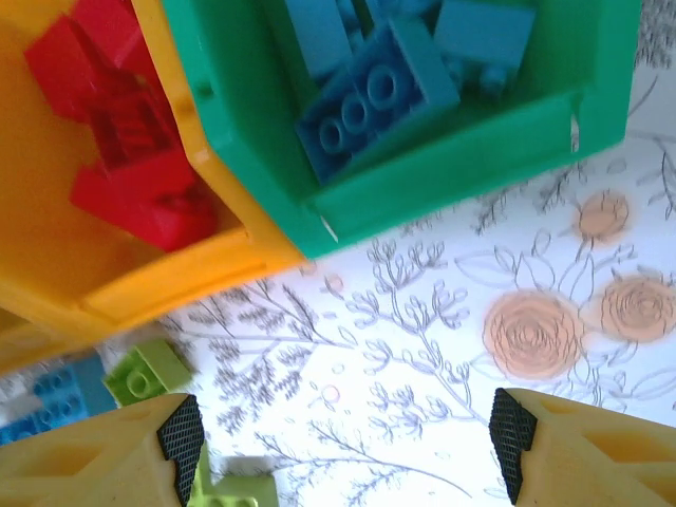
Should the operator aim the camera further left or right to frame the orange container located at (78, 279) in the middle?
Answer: left
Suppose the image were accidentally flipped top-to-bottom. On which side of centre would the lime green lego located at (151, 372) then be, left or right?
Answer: left
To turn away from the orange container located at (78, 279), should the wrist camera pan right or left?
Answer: right
